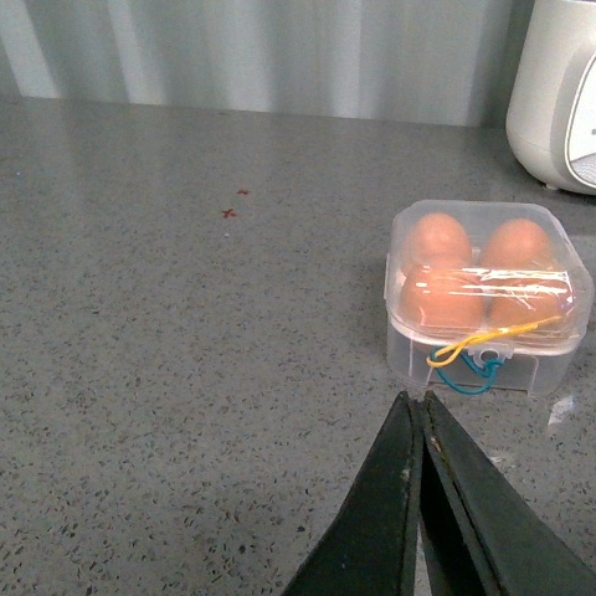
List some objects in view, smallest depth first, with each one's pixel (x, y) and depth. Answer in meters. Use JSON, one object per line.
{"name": "brown egg", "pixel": [515, 301], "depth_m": 0.230}
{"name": "clear plastic egg container", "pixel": [508, 282], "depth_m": 0.230}
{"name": "brown egg", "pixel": [436, 302], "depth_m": 0.232}
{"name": "brown egg", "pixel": [437, 239], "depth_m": 0.272}
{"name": "brown egg", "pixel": [522, 243], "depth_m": 0.274}

